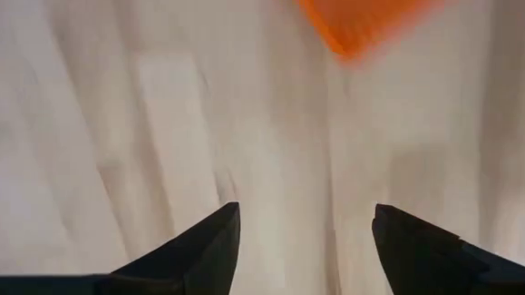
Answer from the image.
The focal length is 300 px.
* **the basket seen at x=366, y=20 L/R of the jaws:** right
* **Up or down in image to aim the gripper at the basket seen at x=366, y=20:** up
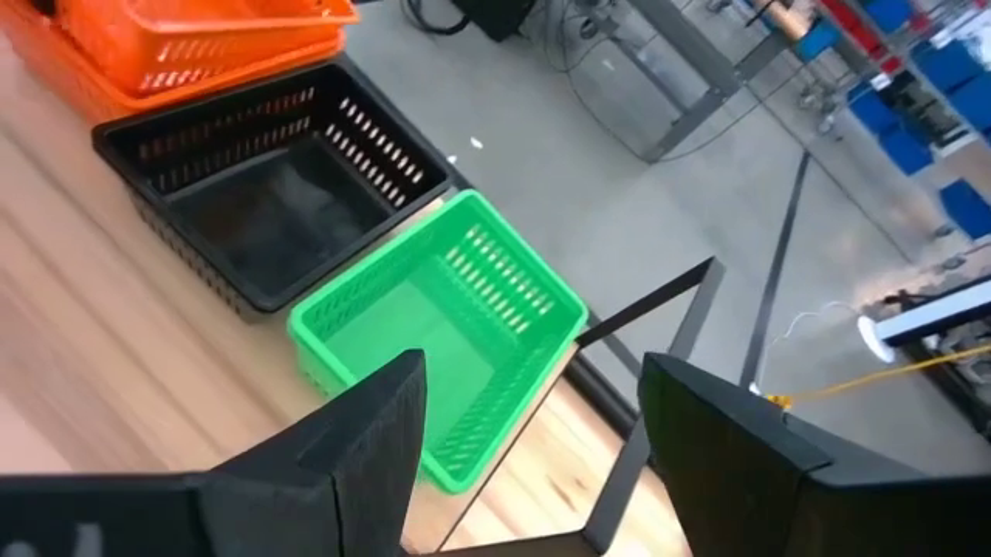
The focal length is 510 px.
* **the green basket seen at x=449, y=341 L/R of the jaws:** left
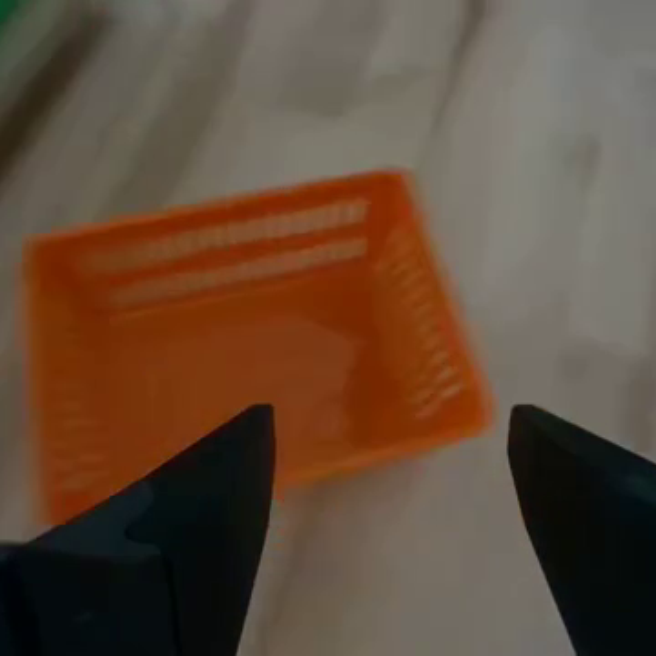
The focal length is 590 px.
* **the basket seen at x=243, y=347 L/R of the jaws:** left
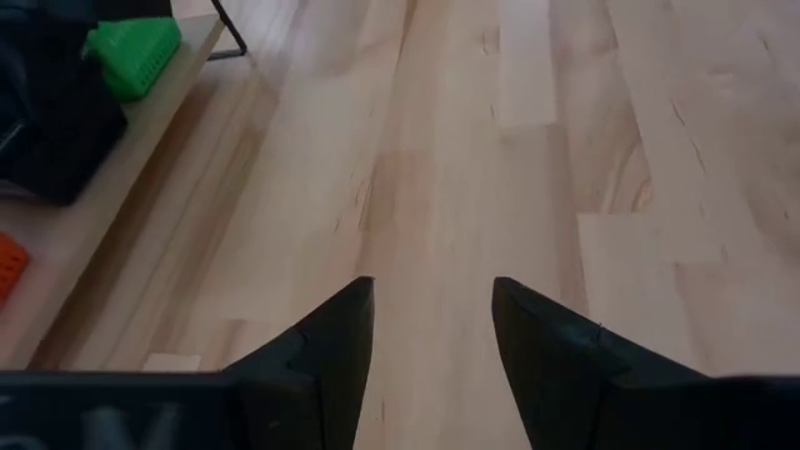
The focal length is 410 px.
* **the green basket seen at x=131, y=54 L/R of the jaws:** left
